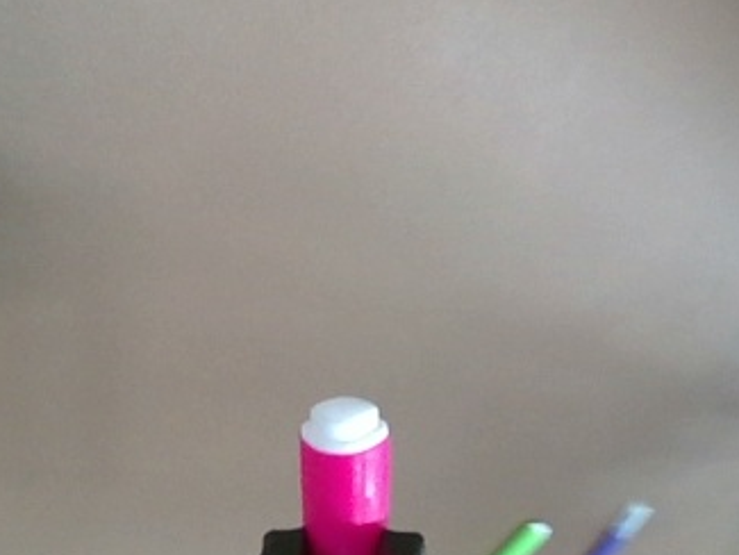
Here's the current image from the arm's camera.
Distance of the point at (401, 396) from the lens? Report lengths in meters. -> around 0.510 m
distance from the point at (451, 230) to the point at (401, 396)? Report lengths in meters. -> around 0.109 m
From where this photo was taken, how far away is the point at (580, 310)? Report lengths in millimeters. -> around 579 mm
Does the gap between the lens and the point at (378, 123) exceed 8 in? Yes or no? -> yes
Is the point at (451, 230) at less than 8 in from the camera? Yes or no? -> no
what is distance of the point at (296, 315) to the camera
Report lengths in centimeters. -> around 42.4 cm
